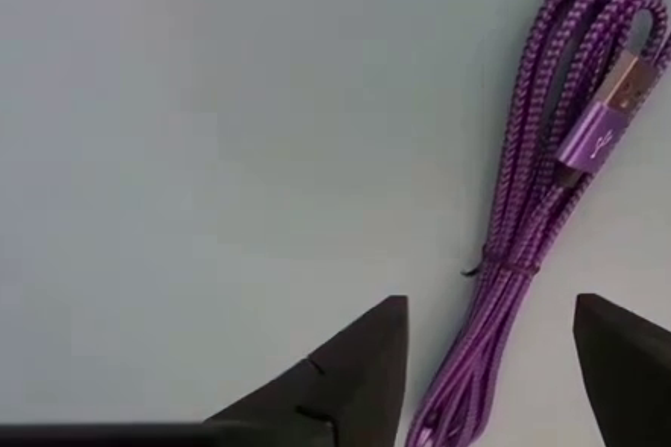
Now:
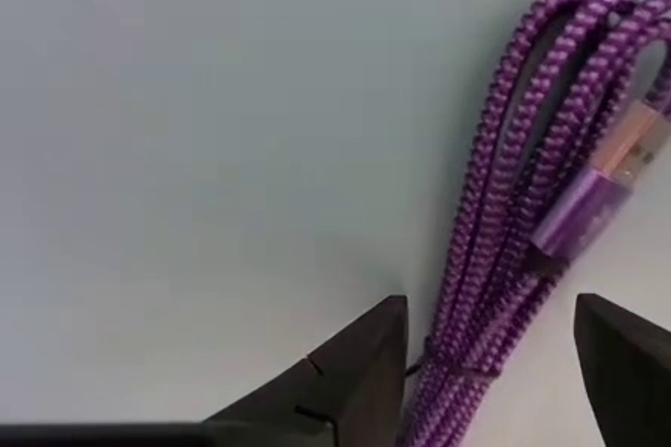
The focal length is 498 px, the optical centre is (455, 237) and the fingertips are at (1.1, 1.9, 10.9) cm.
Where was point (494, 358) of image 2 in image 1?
[533, 255]
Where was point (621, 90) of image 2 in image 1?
[621, 48]
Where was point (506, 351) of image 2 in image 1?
[542, 251]
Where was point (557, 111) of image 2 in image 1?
[571, 63]
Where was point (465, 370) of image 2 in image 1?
[512, 265]
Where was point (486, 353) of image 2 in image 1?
[527, 251]
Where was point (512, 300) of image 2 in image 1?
[545, 206]
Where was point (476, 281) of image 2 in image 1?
[519, 194]
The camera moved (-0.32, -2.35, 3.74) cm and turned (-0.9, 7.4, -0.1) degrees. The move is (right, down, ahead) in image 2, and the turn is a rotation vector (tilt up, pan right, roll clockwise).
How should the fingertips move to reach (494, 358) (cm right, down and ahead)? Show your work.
Same point in image 1: (533, 255)
Lens distortion: small
Without the rotation = (533, 255) rotated by (0.9, -7.4, 0.1) degrees = (468, 247)
Parallax in y = 247 - 358 = -111 px
Pixels from centre = 247 - 237 = 10 px
Depth = (focal length * move down - pixels from centre * move ahead) / parallax = (498 * (-2.35) - 10 * 3.74) / (-111) = (-1170.3 - 37.4) / (-111) = -1207.7 / (-111) = 10.9 cm
Right of the camera = (x - centre x) * depth / focal length = (494 - 455) * 10.9 / 498 = 0.9 cm
Down from the camera = (y - centre y) * depth / focal length = (358 - 237) * 10.9 / 498 = 2.6 cm
Offset = (right, down, depth) - fingertips = (0.9, 2.6, 10.9) - (1.1, 1.9, 10.9) = (-0.2, 0.7, 0.0) cm
If I closed now, would that point be between the fingertips? yes
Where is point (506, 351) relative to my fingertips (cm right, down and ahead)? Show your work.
Same point in image 1: (542, 251)
Lens distortion: small
Without the rotation = (542, 251) rotated by (0.9, -7.4, 0.1) degrees = (477, 243)
Parallax in y = 243 - 351 = -108 px
Pixels from centre = 243 - 237 = 6 px
Depth = (focal length * move down - pixels from centre * move ahead) / parallax = (498 * (-2.35) - 6 * 3.74) / (-108) = (-1170.3 - 22.44) / (-108) = -1192.74 / (-108) = 11.0 cm
Right of the camera = (x - centre x) * depth / focal length = (506 - 455) * 11.0 / 498 = 1.1 cm
Down from the camera = (y - centre y) * depth / focal length = (351 - 237) * 11.0 / 498 = 2.5 cm
Offset = (right, down, depth) - fingertips = (1.1, 2.5, 11.0) - (1.1, 1.9, 10.9) = (0.0, 0.6, 0.1) cm
If I closed now, would that point be between the fingertips? yes
